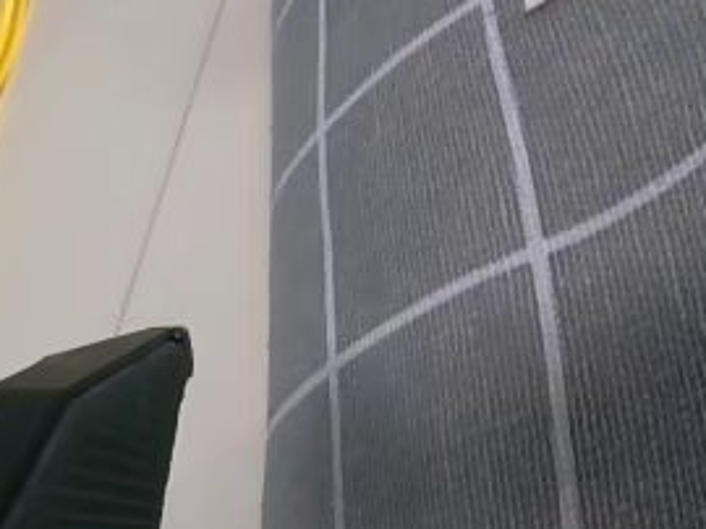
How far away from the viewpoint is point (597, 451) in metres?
0.088

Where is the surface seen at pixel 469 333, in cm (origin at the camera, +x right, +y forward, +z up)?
(1.2, 10.9, -0.7)

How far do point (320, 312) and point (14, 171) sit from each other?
0.697 ft

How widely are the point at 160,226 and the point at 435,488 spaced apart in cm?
13.9

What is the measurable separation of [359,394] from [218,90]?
0.394ft

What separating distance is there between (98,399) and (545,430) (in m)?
0.040

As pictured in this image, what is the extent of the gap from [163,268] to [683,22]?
143mm

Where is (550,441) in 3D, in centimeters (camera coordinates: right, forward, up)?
(1.8, 9.3, -1.6)

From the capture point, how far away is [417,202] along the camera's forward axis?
12.5 centimetres

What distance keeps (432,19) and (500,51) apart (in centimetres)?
2.0

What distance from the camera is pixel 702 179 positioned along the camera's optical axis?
0.290 feet

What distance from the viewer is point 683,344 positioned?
0.084 meters

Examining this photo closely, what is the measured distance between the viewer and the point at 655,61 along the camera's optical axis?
0.101 m

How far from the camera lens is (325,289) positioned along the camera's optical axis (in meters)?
0.149

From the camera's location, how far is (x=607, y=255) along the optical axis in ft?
0.316

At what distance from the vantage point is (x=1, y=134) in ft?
1.186

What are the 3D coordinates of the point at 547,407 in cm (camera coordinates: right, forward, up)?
(1.8, 9.5, -1.3)

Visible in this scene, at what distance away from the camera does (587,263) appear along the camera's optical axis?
98 mm
